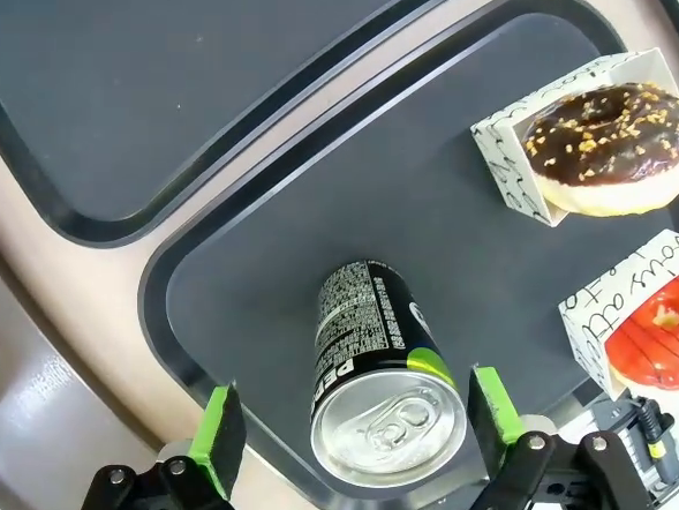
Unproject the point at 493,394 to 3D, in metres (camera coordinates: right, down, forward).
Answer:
(0.047, 0.042, 0.116)

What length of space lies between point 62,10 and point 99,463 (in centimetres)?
33.5

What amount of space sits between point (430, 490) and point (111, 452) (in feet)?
0.84

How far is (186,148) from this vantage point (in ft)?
0.70

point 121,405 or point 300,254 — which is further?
point 121,405

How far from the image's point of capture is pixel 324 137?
0.21 meters

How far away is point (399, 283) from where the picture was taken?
0.20 metres

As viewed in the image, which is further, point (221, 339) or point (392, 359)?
point (221, 339)

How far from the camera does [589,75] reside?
17.9 cm

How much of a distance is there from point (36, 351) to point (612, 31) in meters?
0.44

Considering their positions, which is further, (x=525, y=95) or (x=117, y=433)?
(x=117, y=433)

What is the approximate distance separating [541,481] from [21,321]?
318 millimetres

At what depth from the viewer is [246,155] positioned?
21.6cm

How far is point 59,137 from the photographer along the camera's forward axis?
206mm

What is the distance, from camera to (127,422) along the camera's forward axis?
259mm

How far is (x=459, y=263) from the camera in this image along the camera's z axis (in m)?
0.24

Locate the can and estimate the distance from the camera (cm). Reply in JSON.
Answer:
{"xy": [379, 359], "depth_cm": 13.3}

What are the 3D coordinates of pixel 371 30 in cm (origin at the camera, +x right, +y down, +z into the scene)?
(1.7, -11.8, 19.8)
